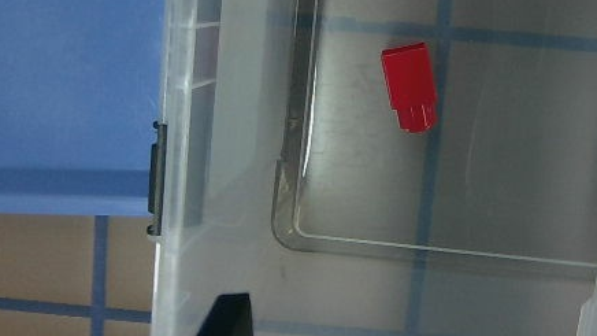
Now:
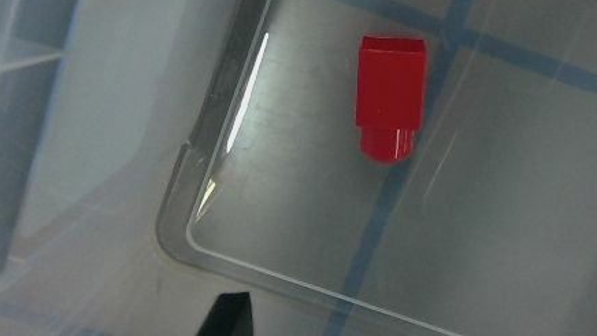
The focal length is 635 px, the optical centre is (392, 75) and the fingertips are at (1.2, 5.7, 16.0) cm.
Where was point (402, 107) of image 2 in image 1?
[421, 88]
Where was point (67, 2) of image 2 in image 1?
[214, 48]
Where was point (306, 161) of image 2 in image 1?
[365, 150]
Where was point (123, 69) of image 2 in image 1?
[240, 94]
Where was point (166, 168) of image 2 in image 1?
[270, 177]
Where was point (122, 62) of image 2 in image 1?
[239, 89]
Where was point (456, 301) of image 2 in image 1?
[501, 229]
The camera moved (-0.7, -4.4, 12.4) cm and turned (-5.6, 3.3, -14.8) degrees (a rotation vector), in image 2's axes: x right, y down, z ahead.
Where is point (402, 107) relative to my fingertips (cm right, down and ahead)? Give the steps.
Match in image 1: (421, 88)
Lens distortion: small
Without the rotation = (421, 88) rotated by (5.6, -3.3, 14.8) degrees = (389, 29)
Parallax in y = 29 - 107 = -78 px
Pixels from centre = 29 - 75 = -46 px
Depth = (focal length * move down - pixels from centre * move ahead) / parallax = (635 * (-4.4) - (-46) * 12.4) / (-78) = (-2794 - (-570.4)) / (-78) = -2223.6 / (-78) = 28.5 cm
Right of the camera = (x - centre x) * depth / focal length = (402 - 392) * 28.5 / 635 = 0.4 cm
Down from the camera = (y - centre y) * depth / focal length = (107 - 75) * 28.5 / 635 = 1.4 cm
Offset = (right, down, depth) - fingertips = (0.4, 1.4, 28.5) - (1.2, 5.7, 16.0) = (-0.8, -4.3, 12.5) cm
Is that point where the fingertips would close? no
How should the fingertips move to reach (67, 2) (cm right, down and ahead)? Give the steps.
Match in image 1: (214, 48)
Lens distortion: small
Without the rotation = (214, 48) rotated by (5.6, -3.3, 14.8) degrees = (193, -66)
Parallax in x = 193 - 67 = 126 px
Pixels from centre = 193 - 392 = -199 px
Depth = (focal length * move right - pixels from centre * move ahead) / parallax = (635 * (-0.7) - (-199) * 12.4) / 126 = (-444.5 - (-2467.6)) / 126 = 2023.1 / 126 = 16.1 cm
Right of the camera = (x - centre x) * depth / focal length = (67 - 392) * 16.1 / 635 = -8.2 cm
Down from the camera = (y - centre y) * depth / focal length = (2 - 75) * 16.1 / 635 = -1.9 cm
Offset = (right, down, depth) - fingertips = (-8.2, -1.9, 16.1) - (1.2, 5.7, 16.0) = (-9.4, -7.6, 0.1) cm
Is that point where the fingertips would close? no
